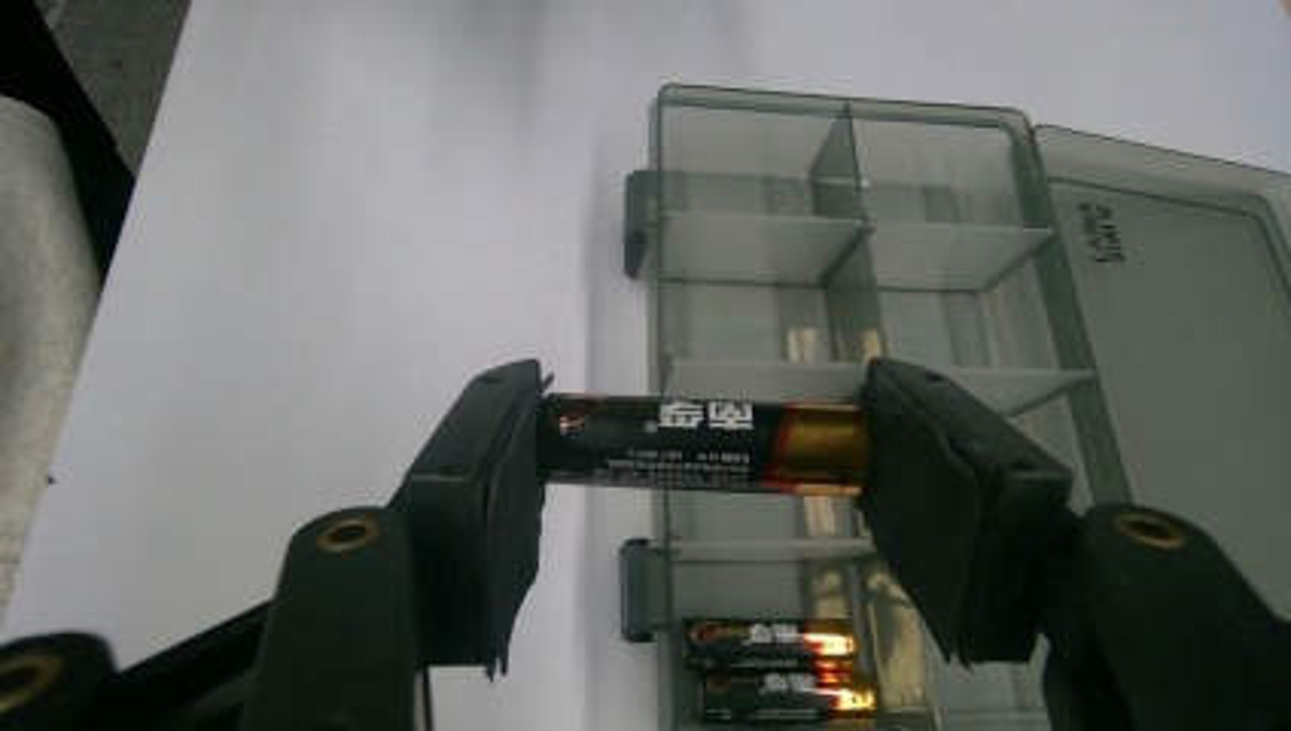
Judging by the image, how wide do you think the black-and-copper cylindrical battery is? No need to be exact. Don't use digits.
one centimetre
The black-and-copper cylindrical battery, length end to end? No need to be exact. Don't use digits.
four centimetres
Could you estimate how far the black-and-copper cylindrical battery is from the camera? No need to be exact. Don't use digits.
nine centimetres
